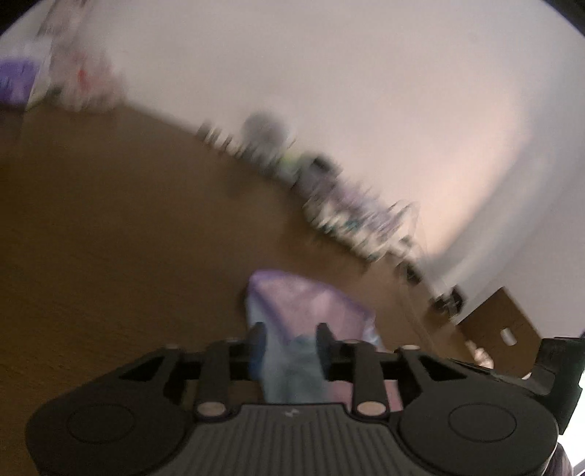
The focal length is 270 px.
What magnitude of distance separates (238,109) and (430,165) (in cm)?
59.2

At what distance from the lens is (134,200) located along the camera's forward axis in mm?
272

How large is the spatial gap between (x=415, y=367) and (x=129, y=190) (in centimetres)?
33.4

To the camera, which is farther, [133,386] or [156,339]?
[156,339]

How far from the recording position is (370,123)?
64.9cm

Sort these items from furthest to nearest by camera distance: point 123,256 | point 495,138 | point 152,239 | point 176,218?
point 495,138
point 176,218
point 152,239
point 123,256

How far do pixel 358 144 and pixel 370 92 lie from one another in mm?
156

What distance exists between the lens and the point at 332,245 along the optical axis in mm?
507

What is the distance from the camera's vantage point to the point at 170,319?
0.195m

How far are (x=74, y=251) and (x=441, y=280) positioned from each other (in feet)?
4.051

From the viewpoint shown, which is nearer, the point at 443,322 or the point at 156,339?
the point at 156,339

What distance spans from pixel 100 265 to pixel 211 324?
0.108 metres

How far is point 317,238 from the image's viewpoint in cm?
49.1

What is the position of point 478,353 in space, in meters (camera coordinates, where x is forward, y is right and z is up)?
(0.662, 0.566, -0.265)

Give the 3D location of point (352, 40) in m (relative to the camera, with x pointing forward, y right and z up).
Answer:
(0.495, 0.149, 0.559)

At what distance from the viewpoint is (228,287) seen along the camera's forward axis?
263 mm

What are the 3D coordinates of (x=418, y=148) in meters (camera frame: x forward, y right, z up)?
(0.707, 0.379, 0.353)

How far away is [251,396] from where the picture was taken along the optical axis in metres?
0.182

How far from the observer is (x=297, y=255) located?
39.9 cm

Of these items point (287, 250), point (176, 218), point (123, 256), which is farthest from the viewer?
point (287, 250)

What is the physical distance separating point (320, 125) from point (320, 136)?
0.030 metres

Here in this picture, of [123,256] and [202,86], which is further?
[202,86]

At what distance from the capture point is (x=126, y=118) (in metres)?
0.439
